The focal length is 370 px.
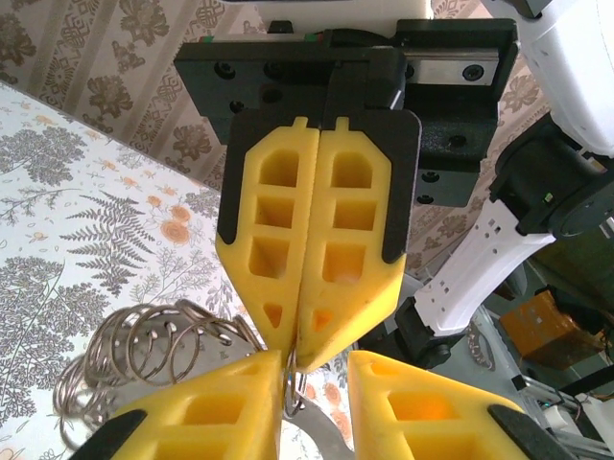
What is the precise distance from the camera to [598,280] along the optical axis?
3626 mm

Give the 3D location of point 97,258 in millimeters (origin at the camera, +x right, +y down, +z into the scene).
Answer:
(-234, 30, 407)

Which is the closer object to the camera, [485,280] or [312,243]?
[312,243]

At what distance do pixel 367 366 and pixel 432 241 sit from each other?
2.750 ft

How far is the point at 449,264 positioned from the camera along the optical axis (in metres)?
0.462

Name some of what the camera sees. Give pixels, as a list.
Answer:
- keyring (90, 374)

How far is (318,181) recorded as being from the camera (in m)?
0.097

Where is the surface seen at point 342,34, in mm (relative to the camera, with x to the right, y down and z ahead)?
(10, -61, 115)

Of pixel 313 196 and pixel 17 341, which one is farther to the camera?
pixel 17 341

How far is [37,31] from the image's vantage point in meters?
0.524

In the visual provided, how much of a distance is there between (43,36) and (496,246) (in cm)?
66.3

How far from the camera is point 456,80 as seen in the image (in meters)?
0.114

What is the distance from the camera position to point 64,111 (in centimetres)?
59.8

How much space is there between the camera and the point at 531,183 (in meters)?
0.343

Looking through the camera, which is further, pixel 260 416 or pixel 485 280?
pixel 485 280

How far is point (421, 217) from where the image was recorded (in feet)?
2.686

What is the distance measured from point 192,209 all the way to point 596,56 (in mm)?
495

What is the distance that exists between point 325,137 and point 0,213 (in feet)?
1.370
